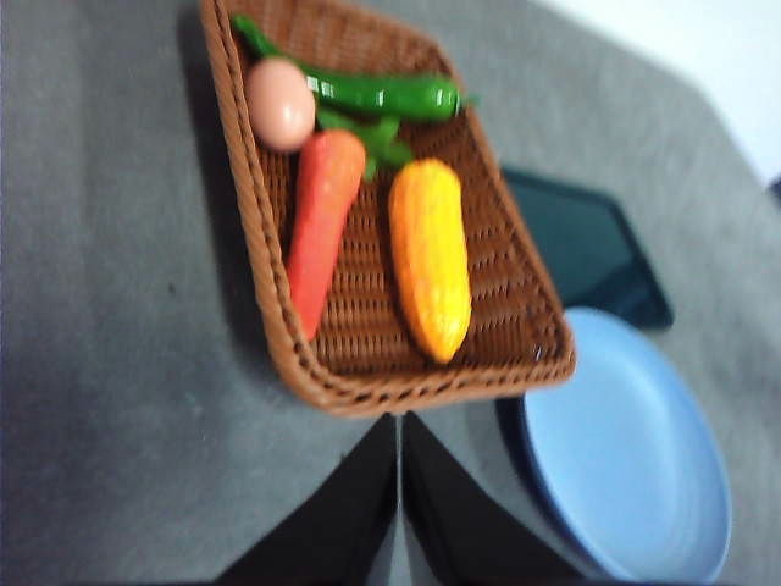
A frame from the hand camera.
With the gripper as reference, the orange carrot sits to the left.
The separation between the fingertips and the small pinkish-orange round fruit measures 260 millimetres.
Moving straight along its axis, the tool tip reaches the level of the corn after 208 millimetres.
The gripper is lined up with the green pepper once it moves 15 millimetres to the left and 66 millimetres up.
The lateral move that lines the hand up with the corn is 17 millimetres to the right.
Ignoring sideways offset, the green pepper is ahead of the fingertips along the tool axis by 313 millimetres.
